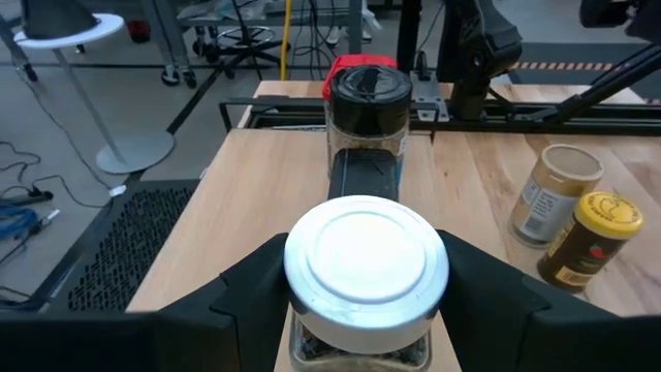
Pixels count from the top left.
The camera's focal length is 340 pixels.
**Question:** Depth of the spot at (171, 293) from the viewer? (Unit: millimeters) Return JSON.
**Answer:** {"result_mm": 207}

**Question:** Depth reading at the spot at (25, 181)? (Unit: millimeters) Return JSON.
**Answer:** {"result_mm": 1724}

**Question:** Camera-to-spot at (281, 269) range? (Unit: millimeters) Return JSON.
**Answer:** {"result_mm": 85}

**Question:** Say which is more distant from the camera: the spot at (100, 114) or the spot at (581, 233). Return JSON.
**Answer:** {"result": "spot at (100, 114)"}

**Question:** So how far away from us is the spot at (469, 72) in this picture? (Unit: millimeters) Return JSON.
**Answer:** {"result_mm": 518}

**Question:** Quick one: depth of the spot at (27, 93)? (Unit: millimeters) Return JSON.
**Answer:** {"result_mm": 2455}

